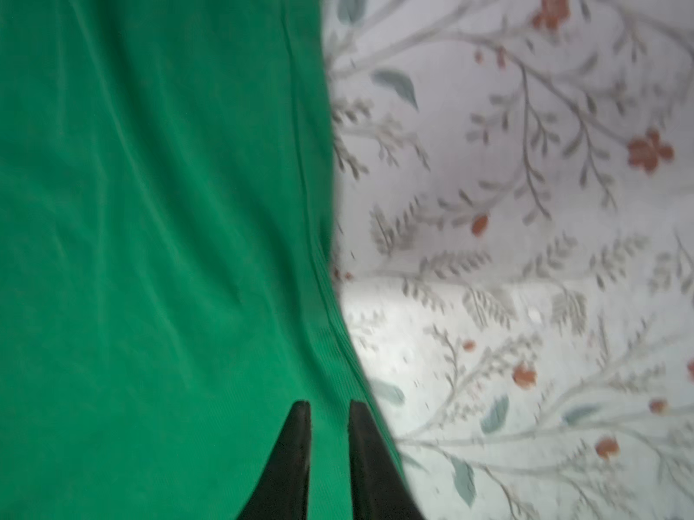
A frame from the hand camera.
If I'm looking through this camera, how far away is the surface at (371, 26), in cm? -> 14.1 cm, roughly.
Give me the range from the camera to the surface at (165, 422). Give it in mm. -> 177 mm from the camera.
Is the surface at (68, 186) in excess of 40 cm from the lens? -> no
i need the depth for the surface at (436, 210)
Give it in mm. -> I'd say 152 mm.
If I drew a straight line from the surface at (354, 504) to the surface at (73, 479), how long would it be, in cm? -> That's roughly 22.5 cm.
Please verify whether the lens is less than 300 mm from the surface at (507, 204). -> yes
